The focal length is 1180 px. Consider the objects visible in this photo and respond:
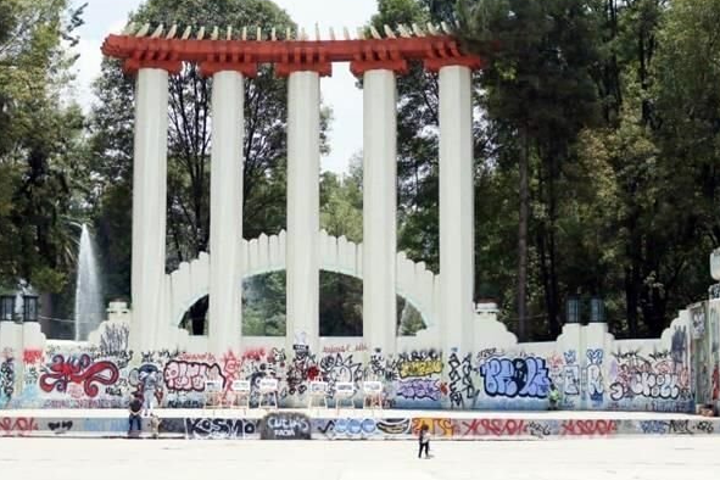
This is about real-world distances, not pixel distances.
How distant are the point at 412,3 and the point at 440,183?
47.0 ft

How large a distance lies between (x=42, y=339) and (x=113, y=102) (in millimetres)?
18915

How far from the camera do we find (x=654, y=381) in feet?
143

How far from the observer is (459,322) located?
1797 inches

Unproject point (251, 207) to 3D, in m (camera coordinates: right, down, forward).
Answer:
(-5.77, -1.72, 62.64)

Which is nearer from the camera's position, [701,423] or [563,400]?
[701,423]

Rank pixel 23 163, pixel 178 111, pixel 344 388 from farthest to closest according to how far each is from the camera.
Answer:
pixel 178 111, pixel 23 163, pixel 344 388

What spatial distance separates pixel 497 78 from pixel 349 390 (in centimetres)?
1536

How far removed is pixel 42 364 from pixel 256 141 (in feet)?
69.5

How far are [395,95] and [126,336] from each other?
47.6 feet

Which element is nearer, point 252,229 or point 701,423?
point 701,423

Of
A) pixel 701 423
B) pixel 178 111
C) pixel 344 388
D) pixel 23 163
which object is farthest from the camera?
pixel 178 111

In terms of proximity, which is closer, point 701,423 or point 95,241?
point 701,423

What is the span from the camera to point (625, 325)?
56.4 meters

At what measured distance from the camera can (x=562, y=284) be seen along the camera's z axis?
2248 inches

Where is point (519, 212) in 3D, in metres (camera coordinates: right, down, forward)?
(6.90, -1.18, 51.53)

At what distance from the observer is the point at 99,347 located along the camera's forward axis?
1815 inches

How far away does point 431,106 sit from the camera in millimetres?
58002

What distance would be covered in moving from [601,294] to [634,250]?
6.42 metres

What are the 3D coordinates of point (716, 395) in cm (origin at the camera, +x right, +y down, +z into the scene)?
(1143, 499, 3837)

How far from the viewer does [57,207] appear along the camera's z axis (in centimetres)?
5665

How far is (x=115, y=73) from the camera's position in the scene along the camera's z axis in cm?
6071

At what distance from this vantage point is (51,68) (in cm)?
5285
